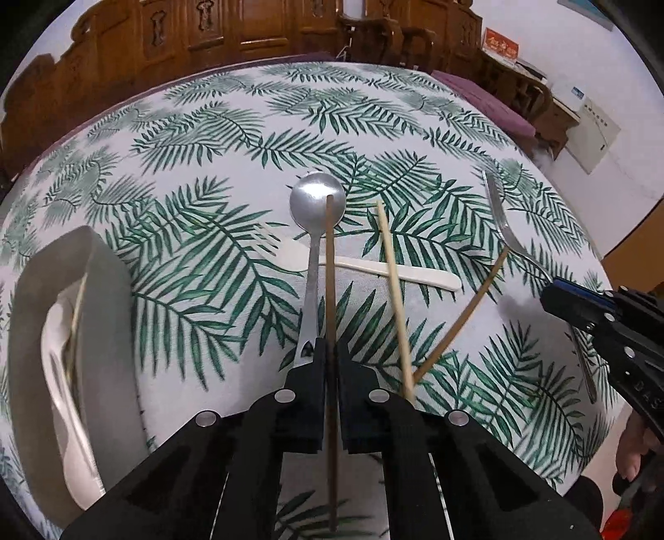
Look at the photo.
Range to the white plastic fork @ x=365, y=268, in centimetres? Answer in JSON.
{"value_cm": 17.2}
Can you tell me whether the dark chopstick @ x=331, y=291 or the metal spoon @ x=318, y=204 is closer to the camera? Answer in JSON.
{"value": "dark chopstick"}
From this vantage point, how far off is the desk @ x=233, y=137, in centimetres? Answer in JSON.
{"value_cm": 24.0}
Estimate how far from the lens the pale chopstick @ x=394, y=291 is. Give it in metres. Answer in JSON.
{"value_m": 0.165}
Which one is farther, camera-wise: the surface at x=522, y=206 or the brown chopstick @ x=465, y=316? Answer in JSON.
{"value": "surface at x=522, y=206"}
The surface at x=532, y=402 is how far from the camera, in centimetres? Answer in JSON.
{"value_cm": 13.4}
